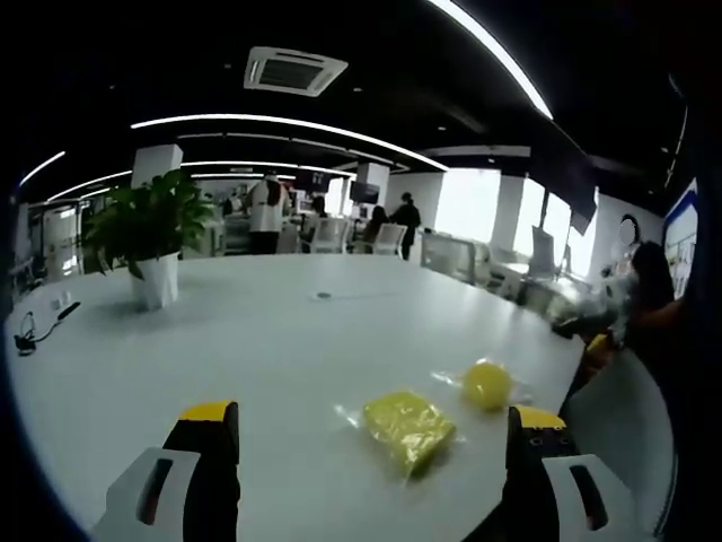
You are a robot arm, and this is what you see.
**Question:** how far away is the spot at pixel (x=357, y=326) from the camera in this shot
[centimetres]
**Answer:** 50.7

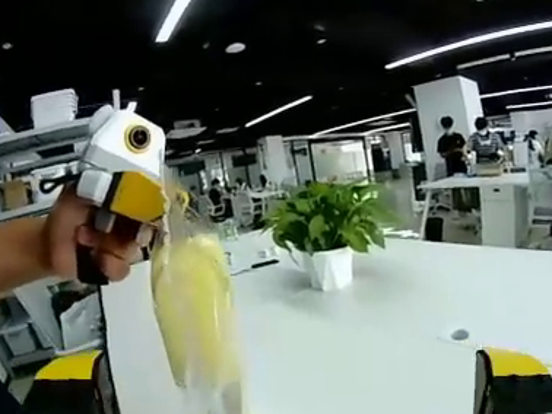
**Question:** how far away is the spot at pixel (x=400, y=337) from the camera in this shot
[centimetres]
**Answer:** 54.7

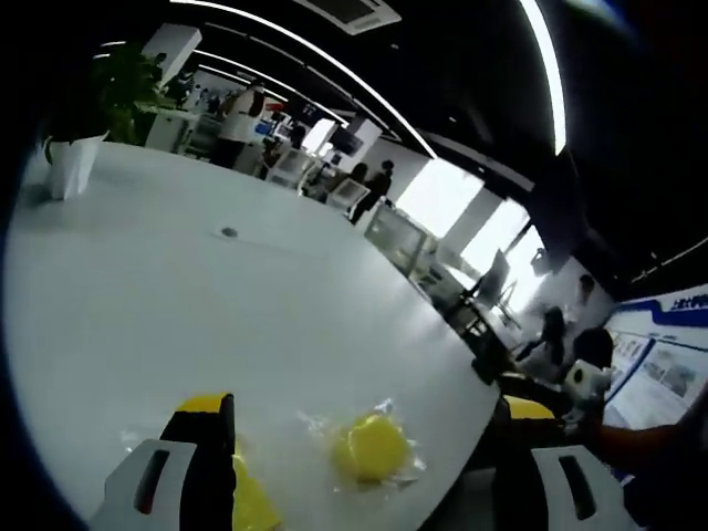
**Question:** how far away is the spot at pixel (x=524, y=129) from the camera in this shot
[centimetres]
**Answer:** 202.6

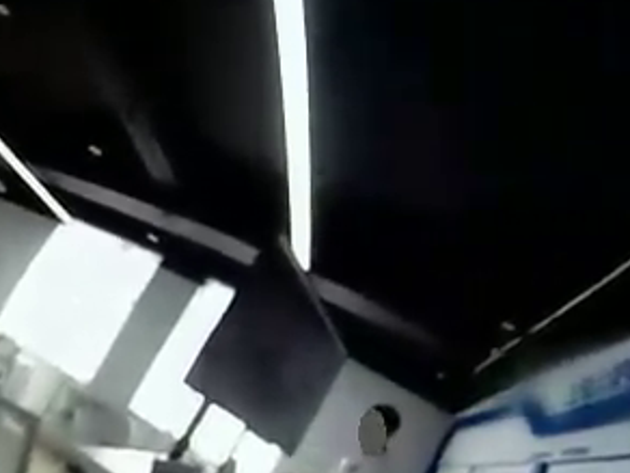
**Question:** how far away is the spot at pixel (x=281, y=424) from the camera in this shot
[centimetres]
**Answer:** 108.7

